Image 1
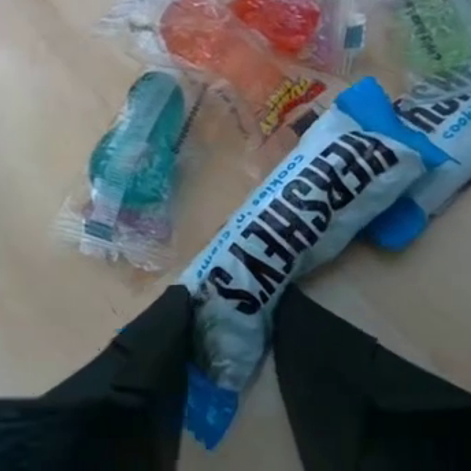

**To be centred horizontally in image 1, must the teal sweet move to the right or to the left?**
right

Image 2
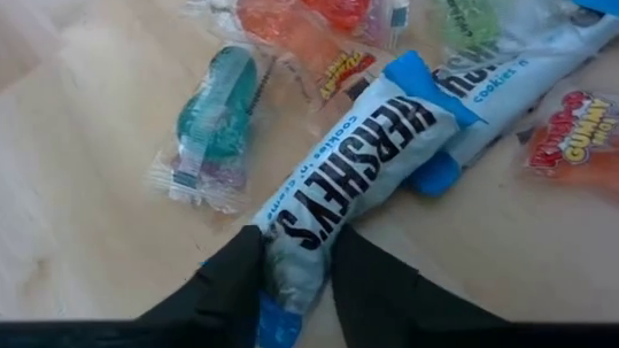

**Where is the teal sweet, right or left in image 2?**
left

